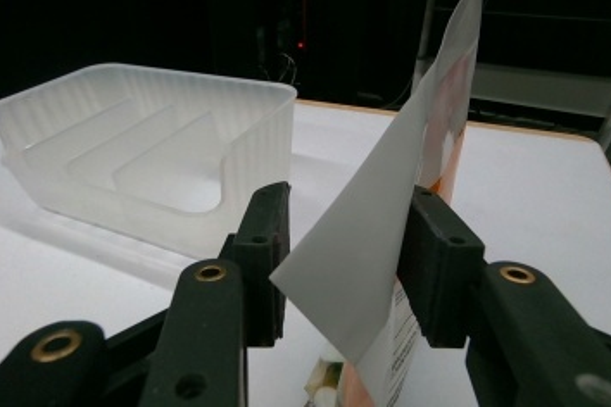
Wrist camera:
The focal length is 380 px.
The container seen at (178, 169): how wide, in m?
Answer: Around 0.246 m
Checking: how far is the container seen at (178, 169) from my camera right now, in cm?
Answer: Around 34.0 cm
